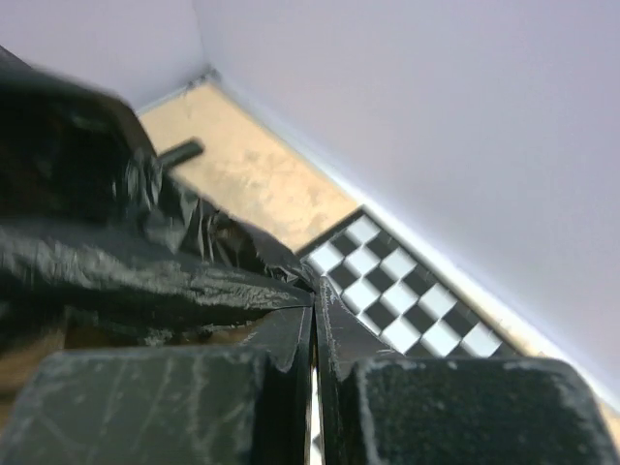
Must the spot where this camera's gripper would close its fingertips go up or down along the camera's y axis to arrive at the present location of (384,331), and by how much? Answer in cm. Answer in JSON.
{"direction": "down", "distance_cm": 9.8}

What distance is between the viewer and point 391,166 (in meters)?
0.554

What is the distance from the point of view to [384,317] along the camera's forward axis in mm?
485

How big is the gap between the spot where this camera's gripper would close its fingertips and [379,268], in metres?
0.383

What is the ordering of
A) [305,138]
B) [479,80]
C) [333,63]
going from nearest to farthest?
[479,80] < [333,63] < [305,138]

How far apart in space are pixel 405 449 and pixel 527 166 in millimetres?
433

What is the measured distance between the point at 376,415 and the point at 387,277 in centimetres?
49.3

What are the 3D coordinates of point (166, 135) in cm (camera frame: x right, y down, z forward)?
(-27.0, -18.4, 67.5)

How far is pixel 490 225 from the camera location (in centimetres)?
47.7

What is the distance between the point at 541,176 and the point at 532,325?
0.225 meters

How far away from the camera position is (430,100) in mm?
439

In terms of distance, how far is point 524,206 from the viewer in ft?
1.396

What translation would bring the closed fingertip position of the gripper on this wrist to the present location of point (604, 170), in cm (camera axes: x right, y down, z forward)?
(26.0, -8.0, 19.1)

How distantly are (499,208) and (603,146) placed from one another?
13.5 centimetres

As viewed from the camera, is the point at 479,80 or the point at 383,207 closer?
the point at 479,80

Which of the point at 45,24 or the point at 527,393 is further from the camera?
the point at 45,24

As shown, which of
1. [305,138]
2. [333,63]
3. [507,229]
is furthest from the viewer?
[305,138]

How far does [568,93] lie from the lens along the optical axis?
327mm

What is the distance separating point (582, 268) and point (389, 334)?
22.7 centimetres

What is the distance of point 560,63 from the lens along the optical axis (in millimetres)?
318

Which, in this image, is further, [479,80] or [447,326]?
[447,326]

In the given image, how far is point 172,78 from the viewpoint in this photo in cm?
77.2

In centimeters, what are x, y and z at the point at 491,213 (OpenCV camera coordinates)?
(21.4, -3.0, 46.6)

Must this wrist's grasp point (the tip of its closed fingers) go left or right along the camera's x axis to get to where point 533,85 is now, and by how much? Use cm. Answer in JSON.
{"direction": "right", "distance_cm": 19.8}

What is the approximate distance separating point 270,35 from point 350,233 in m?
0.333

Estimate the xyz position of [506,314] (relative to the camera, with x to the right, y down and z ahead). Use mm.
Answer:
(254, 103, 511)

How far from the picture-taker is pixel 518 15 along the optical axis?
0.321 meters
